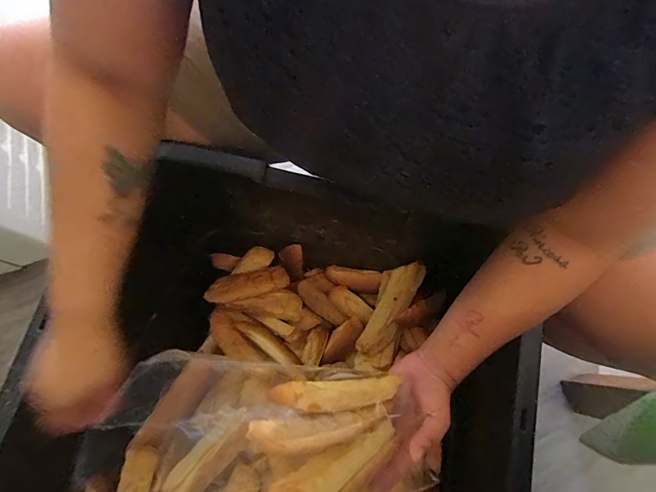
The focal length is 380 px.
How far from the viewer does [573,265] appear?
0.294 m

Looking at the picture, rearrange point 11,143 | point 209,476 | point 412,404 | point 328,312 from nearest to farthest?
point 412,404
point 209,476
point 328,312
point 11,143

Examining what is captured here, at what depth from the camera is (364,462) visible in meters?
0.334

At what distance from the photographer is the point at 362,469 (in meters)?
0.328

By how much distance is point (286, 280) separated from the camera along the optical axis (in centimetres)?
58.5

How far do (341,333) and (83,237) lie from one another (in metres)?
0.355

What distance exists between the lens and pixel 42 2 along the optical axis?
0.821 meters

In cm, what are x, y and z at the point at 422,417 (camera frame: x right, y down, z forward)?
(9.2, 16.5, 36.1)

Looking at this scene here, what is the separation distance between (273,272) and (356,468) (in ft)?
1.083

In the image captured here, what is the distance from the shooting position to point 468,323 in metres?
0.357

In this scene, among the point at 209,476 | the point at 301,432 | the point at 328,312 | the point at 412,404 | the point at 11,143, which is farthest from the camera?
the point at 11,143

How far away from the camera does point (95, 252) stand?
0.320m

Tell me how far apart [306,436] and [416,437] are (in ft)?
0.330

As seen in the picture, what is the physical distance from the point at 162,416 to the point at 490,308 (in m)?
0.437

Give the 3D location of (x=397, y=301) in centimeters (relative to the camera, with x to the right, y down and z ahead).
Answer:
(9.9, 7.8, 52.6)

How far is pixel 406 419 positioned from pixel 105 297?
29.4 cm

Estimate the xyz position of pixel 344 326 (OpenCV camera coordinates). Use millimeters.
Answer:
(26, 120, 565)

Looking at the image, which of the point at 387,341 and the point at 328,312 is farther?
the point at 328,312

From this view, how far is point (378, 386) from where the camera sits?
0.345 metres

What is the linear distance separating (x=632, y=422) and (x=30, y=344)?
56.1 cm

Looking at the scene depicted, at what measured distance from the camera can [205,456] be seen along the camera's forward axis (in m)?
0.485

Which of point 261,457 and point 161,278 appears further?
point 161,278
